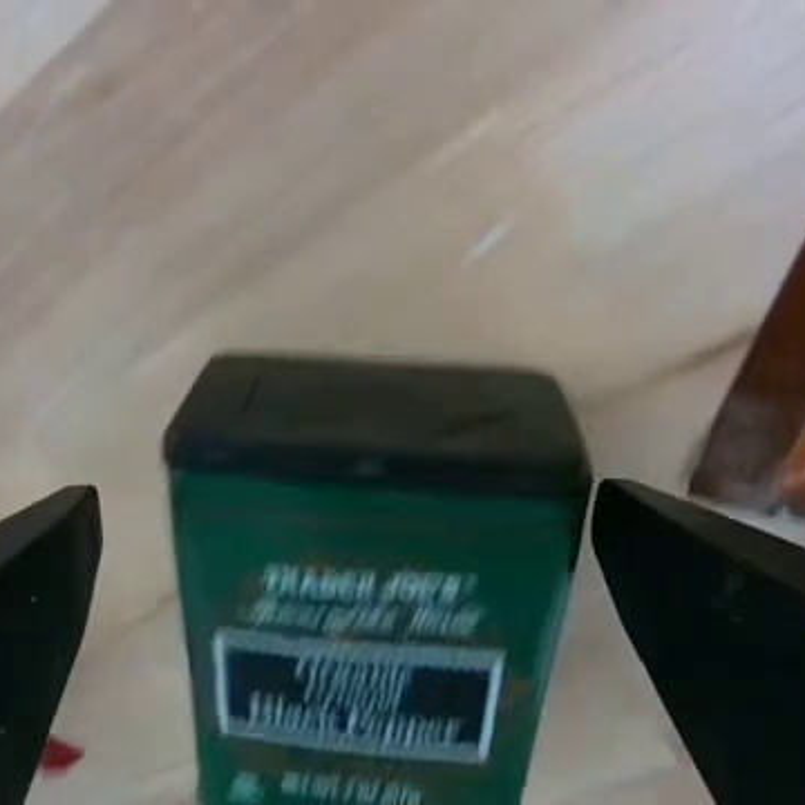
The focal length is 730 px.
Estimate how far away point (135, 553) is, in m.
0.15
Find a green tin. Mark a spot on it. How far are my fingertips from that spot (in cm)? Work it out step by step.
Where the fingertips would meet: pixel (367, 521), depth ~ 10.9 cm
Green tin: pixel (372, 569), depth ~ 10.1 cm
Forward = object depth - fingertip depth = 10.1 - 10.9 = -0.8 cm
Right of the fingertips ~ 0.0 cm
Down from the fingertips ~ 0.5 cm
Total distance = sqrt(forward**2 + right**2 + down**2) = sqrt((-0.8)**2 + 0.0**2 + 0.5**2) = 0.9 cm
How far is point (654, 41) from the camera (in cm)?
9.4
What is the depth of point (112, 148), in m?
0.11
